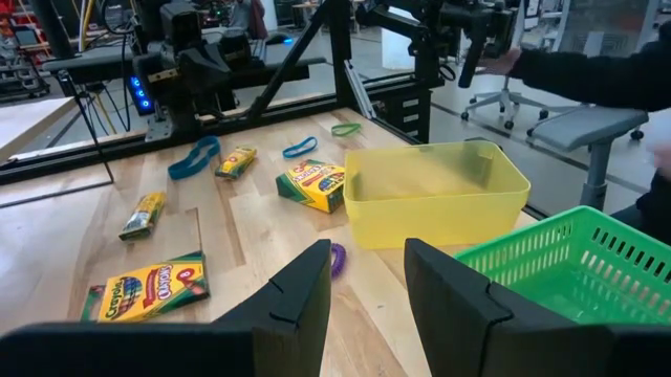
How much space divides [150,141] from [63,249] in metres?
0.32

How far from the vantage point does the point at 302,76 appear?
1.05 metres

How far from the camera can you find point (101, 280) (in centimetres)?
37.1

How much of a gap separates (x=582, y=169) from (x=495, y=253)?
2.39 meters

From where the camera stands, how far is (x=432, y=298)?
0.08 metres

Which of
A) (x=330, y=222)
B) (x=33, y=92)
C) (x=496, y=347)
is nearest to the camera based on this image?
(x=496, y=347)

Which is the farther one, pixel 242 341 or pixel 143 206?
pixel 143 206

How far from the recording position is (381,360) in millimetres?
261

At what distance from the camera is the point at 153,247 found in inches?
16.24

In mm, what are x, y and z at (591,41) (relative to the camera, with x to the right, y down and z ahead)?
(1565, -930, 2074)

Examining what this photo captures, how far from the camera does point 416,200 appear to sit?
329 millimetres

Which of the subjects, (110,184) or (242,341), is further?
(110,184)

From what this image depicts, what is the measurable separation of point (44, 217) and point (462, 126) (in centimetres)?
302.4

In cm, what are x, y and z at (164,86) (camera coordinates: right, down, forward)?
(-26.4, -16.0, 51.1)

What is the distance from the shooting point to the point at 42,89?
4.71 meters

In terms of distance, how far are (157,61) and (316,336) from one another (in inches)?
21.24

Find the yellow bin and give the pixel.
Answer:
[435,191]

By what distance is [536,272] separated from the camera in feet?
1.02
